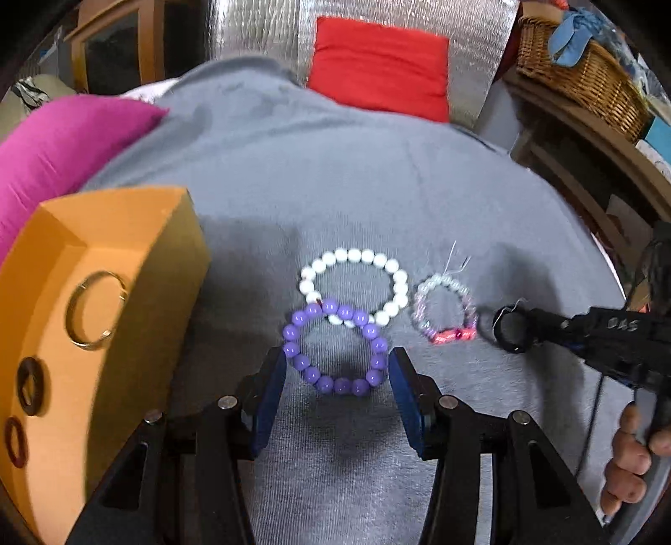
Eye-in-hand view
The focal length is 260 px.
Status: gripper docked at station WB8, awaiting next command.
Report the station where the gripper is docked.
WB8
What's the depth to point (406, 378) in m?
0.093 meters
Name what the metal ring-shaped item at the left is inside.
an orange-yellow box
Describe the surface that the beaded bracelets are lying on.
grey fabric
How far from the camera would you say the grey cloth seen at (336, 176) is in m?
0.247 meters
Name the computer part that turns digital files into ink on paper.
printer
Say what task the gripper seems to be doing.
sorting bracelets and rings
